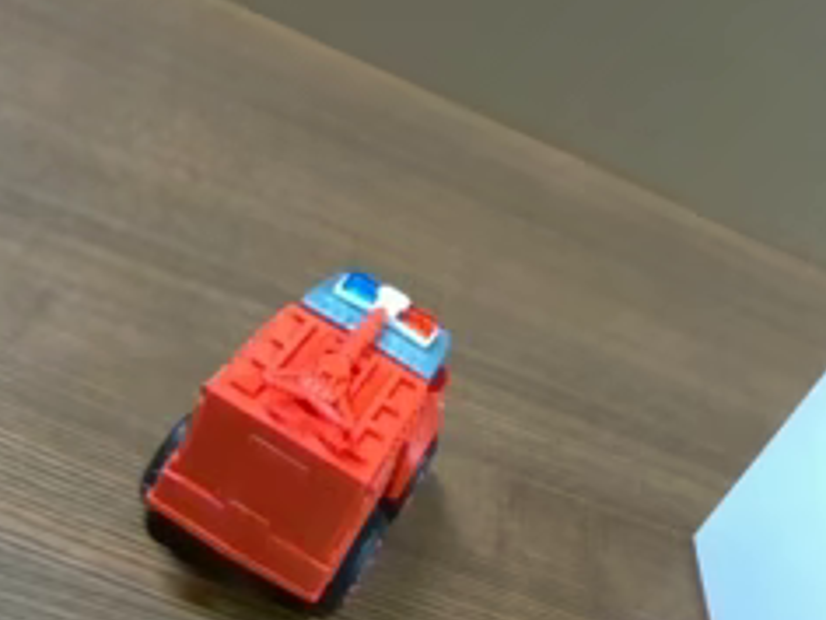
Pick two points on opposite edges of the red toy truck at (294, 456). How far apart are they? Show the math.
Physical size ≈ 8.5 cm
Edges: (229, 561), (399, 291)
Apparent size = √((399 − 229)² + (561 − 291)²) = 319 px
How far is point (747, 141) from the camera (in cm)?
62.6
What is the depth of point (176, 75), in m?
0.512
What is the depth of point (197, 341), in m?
0.379
